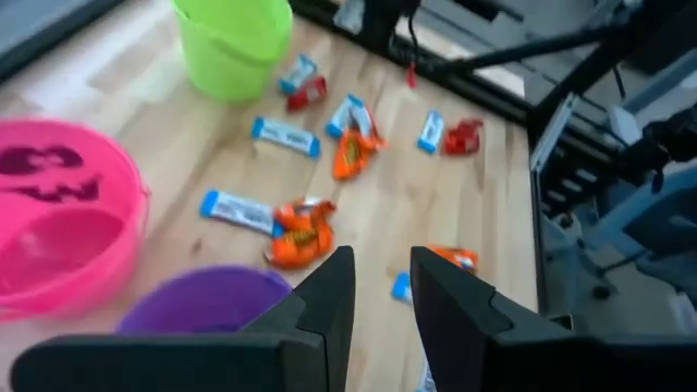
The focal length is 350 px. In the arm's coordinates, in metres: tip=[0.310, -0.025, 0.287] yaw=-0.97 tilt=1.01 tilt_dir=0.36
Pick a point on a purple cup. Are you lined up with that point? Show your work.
Purple cup: pixel (216, 298)
Where the gripper would land if it went straight down: (256, 384)
Gap right in the picture ≈ -0.050 m
Gap up in the picture ≈ 0.055 m
Picture right, in the arm's axes = (cos(yaw), sin(yaw)) = (cos(-0.97), sin(-0.97)) = (0.565, -0.825)
Picture up, in the arm's axes = (-sin(yaw), cos(yaw)) = (0.825, 0.565)
Move = gap right · picture right + gap up · picture up = -0.050 · (0.565, -0.825) + 0.055 · (0.825, 0.565) = (0.017, 0.072) m
Target = tip + move = (0.310, -0.025) + (0.017, 0.072) = (0.327, 0.047) m
Distance to move = √(0.017² + 0.072²) = 0.074 m
Lined up (within 0.02 m)? 0.074 ≥ 0.02, so no
